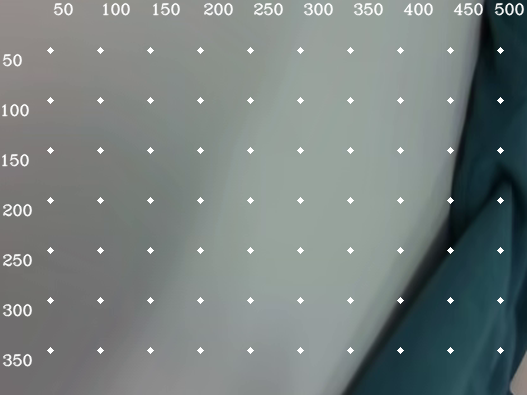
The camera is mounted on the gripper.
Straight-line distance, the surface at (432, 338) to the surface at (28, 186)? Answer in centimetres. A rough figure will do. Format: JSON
{"estimate_cm": 16}
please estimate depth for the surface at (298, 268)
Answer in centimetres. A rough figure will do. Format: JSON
{"estimate_cm": 18}
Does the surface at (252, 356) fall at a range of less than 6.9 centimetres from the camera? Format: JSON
{"estimate": false}
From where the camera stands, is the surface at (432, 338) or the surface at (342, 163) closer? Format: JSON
{"estimate": "surface at (342, 163)"}
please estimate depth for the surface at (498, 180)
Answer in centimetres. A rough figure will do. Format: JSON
{"estimate_cm": 30}
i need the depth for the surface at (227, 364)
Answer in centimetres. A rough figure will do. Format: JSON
{"estimate_cm": 15}
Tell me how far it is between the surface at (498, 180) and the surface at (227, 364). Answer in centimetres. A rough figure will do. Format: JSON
{"estimate_cm": 18}
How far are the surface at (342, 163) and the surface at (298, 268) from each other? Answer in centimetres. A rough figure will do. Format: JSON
{"estimate_cm": 3}
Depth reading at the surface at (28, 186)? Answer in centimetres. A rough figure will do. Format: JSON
{"estimate_cm": 10}
